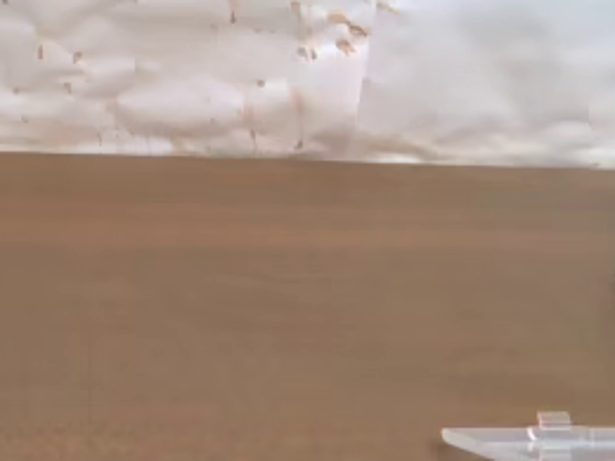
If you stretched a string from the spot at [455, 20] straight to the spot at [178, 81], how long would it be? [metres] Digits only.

0.225

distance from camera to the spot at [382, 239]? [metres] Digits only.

0.556

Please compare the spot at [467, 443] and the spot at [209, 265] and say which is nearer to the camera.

spot at [467, 443]

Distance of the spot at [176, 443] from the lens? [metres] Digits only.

0.339

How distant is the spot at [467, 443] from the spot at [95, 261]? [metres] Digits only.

0.229

